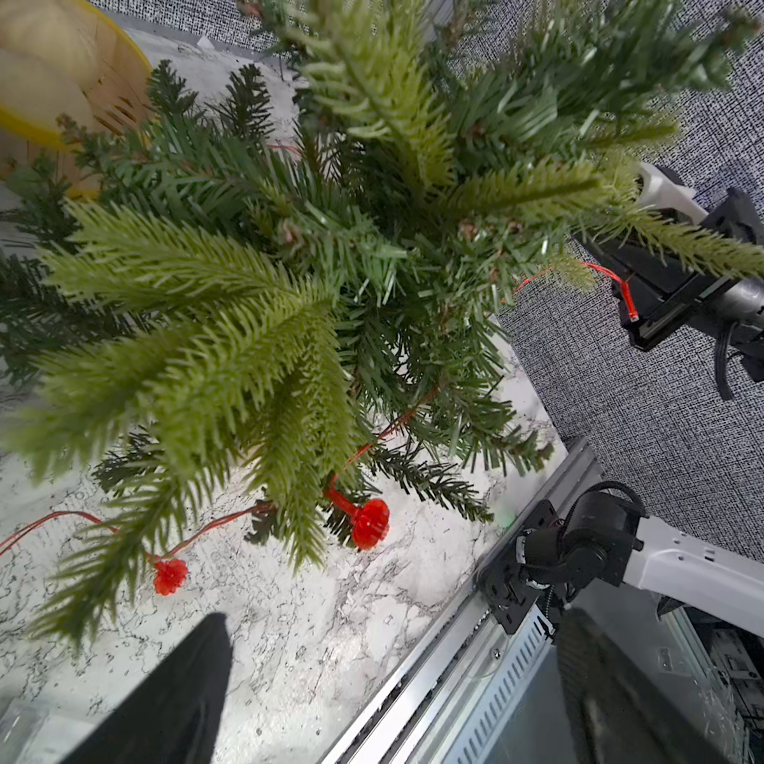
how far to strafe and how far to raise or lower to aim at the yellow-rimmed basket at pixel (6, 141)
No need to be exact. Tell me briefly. Just 11 inches left and 4 inches up.
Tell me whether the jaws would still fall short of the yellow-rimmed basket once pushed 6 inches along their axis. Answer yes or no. yes
